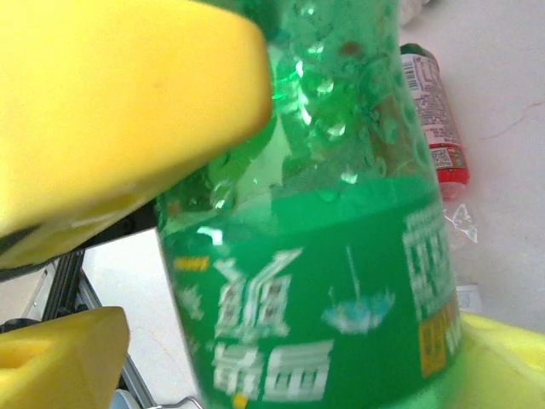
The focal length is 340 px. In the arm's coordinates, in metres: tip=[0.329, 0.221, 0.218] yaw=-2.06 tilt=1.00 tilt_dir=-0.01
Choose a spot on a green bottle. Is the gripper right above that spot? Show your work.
Green bottle: at (305, 246)
Where the gripper would land: (436, 332)
Gap right in the image ≈ 0.031 m (as if seen from straight overhead; perspective puts the point's pixel left of the landing spot)
Gap up in the image ≈ 0.011 m
Image right, in the arm's axes = (cos(yaw), sin(yaw)) = (cos(-2.06), sin(-2.06)) = (-0.470, -0.883)
Image up, in the arm's axes = (-sin(yaw), cos(yaw)) = (0.883, -0.470)
Move = gap right · image right + gap up · image up = 0.031 · (-0.470, -0.883) + 0.011 · (0.883, -0.470) = (-0.005, -0.033) m
Goal = tip + move = (0.329, 0.221) + (-0.005, -0.033) = (0.324, 0.188) m
Distance to move = √((-0.005)² + (-0.033)²) = 0.033 m
Lined up (within 0.02 m)? 0.033 ≥ 0.02, so no
